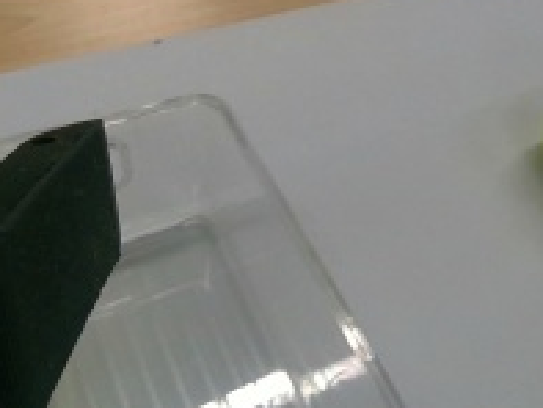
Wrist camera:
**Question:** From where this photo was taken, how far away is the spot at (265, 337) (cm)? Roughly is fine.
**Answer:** 24 centimetres.

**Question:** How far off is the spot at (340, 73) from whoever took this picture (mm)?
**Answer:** 334 millimetres.

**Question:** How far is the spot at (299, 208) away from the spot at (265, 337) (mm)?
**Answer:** 66 millimetres.

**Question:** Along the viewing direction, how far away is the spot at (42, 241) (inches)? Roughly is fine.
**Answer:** 3 inches.

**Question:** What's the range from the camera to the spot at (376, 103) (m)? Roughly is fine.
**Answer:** 0.32 metres.

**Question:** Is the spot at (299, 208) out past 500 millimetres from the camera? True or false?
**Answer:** False.

